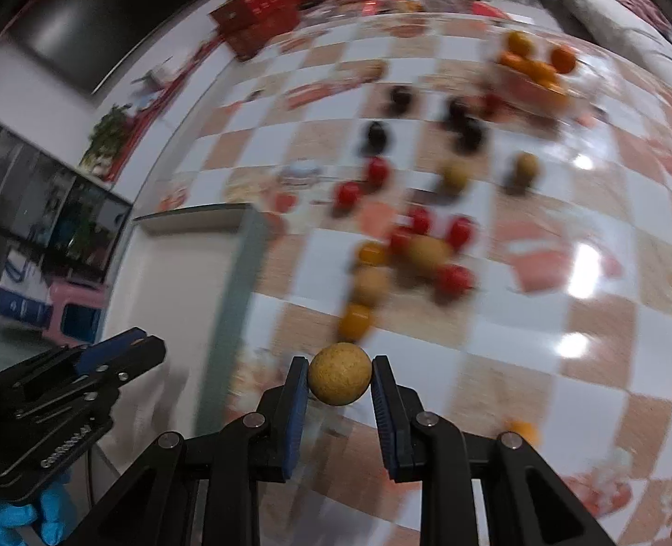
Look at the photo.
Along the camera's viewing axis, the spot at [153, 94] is 1423 millimeters out.
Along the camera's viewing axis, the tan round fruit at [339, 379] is 100 millimeters out.
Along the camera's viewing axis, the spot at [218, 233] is 267 millimeters out.
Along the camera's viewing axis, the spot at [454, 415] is 147 millimeters out.
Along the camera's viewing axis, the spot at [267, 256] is 237 millimeters out.
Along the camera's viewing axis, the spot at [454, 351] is 161 millimeters out.
